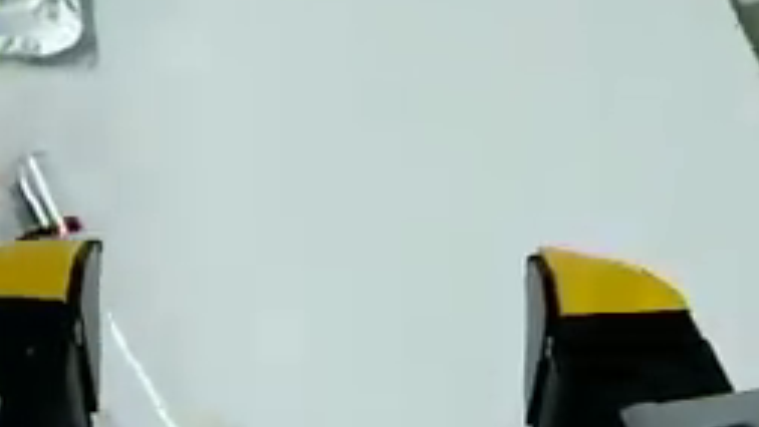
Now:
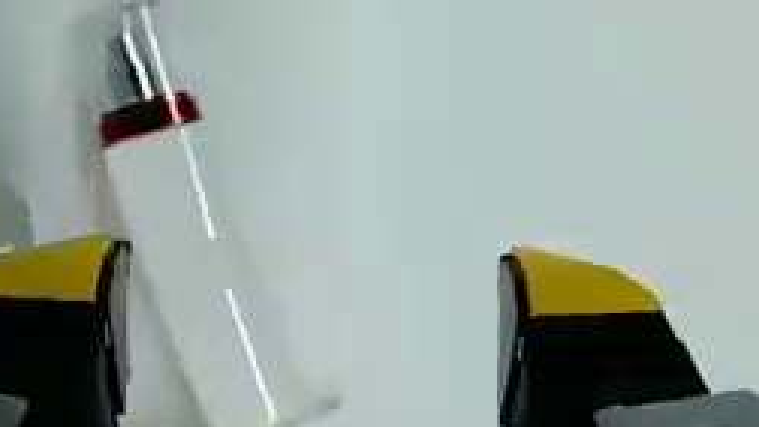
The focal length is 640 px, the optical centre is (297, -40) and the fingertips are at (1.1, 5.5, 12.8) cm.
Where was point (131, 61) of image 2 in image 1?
[28, 200]
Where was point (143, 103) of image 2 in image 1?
[42, 229]
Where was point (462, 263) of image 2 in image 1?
[344, 320]
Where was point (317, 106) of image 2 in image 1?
[180, 218]
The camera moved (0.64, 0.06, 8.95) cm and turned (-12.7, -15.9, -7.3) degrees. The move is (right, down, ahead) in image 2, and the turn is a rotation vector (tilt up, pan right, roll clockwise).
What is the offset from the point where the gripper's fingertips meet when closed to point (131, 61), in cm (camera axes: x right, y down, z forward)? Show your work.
Match in image 1: (28, 200)
Lens distortion: too large to triangulate
Depth: about 24.7 cm
Right of the camera: about -6.6 cm
Down from the camera: about 4.0 cm
Offset = (right, down, depth) - fingertips = (-6.6, 4.0, 24.7) - (1.1, 5.5, 12.8) = (-7.7, -1.5, 11.9) cm
If I closed now, would that point be between the fingertips? no
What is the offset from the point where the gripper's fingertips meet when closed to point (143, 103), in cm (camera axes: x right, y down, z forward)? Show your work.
Match in image 1: (42, 229)
Lens distortion: too large to triangulate
Depth: about 21.8 cm
Right of the camera: about -5.5 cm
Down from the camera: about 5.1 cm
Offset = (right, down, depth) - fingertips = (-5.5, 5.1, 21.8) - (1.1, 5.5, 12.8) = (-6.6, -0.4, 9.0) cm
If I closed now, would that point be between the fingertips? no
